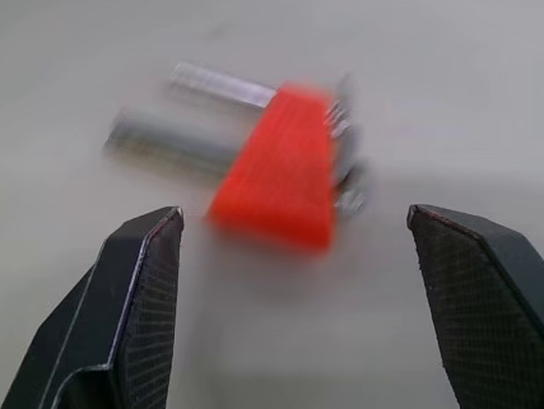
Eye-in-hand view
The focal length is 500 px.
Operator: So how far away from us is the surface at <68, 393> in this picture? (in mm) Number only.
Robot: 56
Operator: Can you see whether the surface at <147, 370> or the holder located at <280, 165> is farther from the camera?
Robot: holder located at <280, 165>
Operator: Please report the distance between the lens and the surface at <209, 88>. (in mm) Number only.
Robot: 158
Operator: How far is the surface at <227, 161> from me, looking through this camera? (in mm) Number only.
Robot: 144
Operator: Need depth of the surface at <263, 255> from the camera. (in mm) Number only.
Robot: 128
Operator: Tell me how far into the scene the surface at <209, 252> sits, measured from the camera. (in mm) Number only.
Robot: 126
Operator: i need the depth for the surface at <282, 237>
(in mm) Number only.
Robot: 119
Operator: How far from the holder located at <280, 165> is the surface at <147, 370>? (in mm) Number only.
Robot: 69
